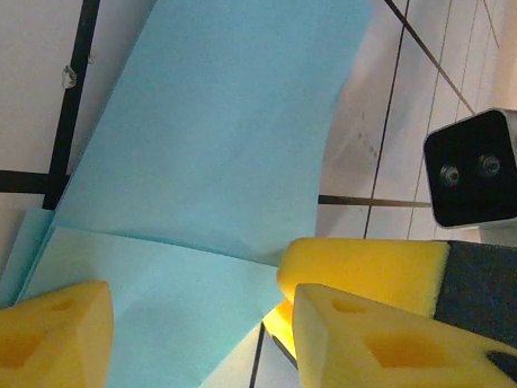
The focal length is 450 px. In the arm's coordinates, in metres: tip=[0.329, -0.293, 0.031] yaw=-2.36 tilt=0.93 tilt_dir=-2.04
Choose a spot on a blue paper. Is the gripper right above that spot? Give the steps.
Blue paper: pixel (187, 305)
Spot straight below the gripper: (140, 277)
Error right in the image ≈ 0.016 m
Error up in the image ≈ -0.014 m
Image right, in the arm's axes = (cos(yaw), sin(yaw)) = (cos(-2.36), sin(-2.36)) = (-0.710, -0.704)
Image up, in the arm's axes = (-sin(yaw), cos(yaw)) = (0.704, -0.710)
Move = error right · image right + error up · image up = 0.016 · (-0.710, -0.704) + (-0.014) · (0.704, -0.710) = (-0.021, -0.001) m
Target = tip + move = (0.329, -0.293) + (-0.021, -0.001) = (0.308, -0.294) m
Length of the move = √((-0.021)² + (-0.001)²) = 0.021 m
Lined up (within 0.02 m)? 0.021 ≥ 0.02, so no
